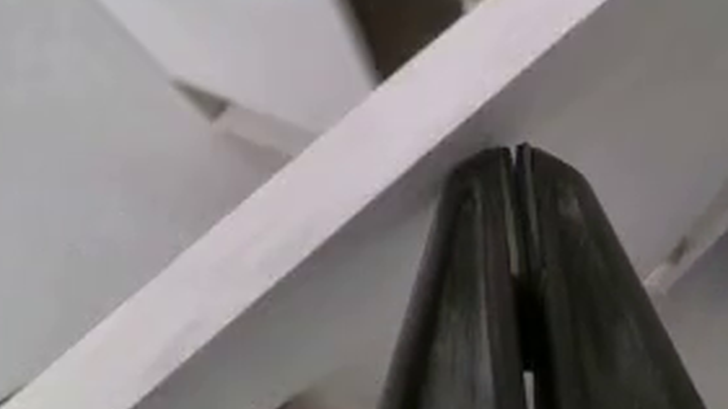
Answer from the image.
1. What's the depth to the spot at 81,146? [mm]
1132
2. I want to know how far the spot at 138,71 is from the camera. [mm]
1136
3. How far off is the spot at 66,198 from whoever took this picture? [mm]
1119
4. How far does the spot at 161,195 lie from the point of view of this shot? [mm]
1086
5. Find the depth of the spot at 86,133. [mm]
1135
